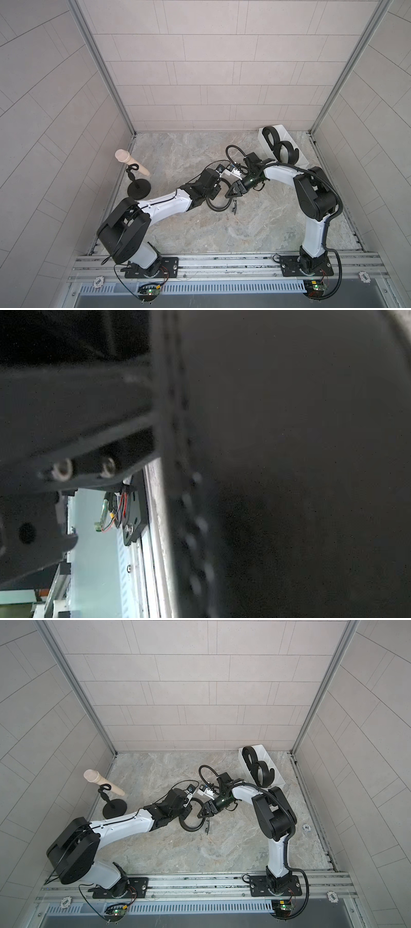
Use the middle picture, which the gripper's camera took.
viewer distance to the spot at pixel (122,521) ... 47.1 cm
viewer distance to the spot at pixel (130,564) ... 43.9 cm
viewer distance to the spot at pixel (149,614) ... 36.9 cm
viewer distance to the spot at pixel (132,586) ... 42.1 cm
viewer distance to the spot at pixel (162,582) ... 34.8 cm
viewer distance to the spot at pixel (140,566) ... 41.0 cm
